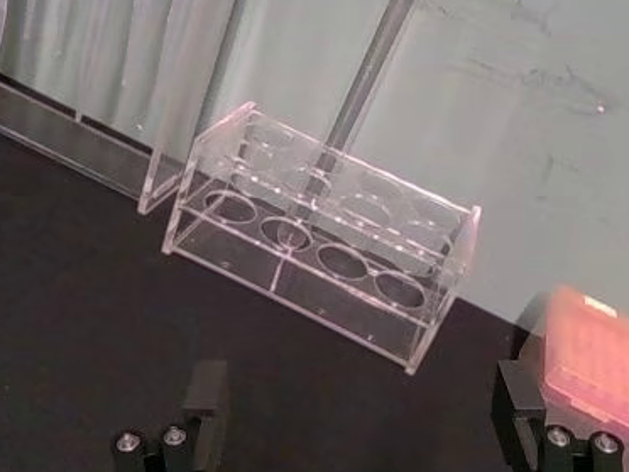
[request] Can you tell how far the spot at pixel (450, 65) is from the camera?
[reply] Roughly 37.8 centimeters.
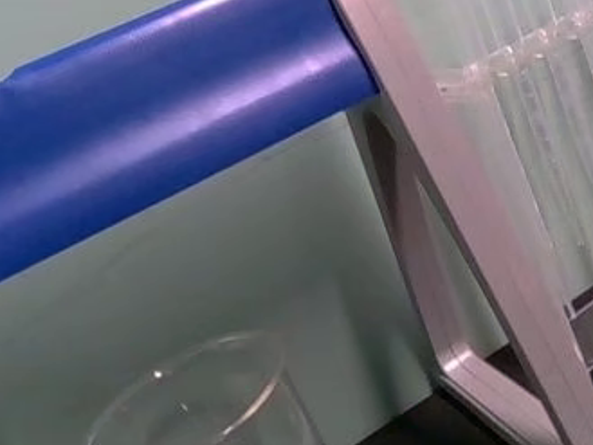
[request] Can you tell how far the spot at pixel (49, 146) is from the camera?
[reply] Roughly 27.0 centimeters.
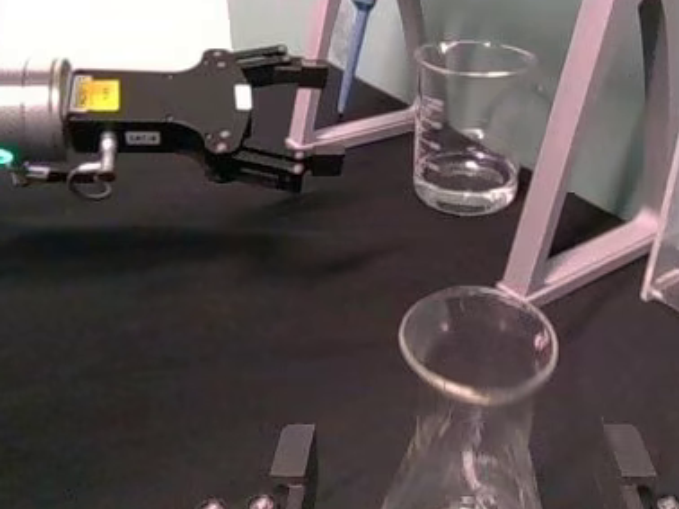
[request] Can you tell how far the spot at pixel (275, 340) is from the camera?
[reply] Roughly 42.6 centimeters.
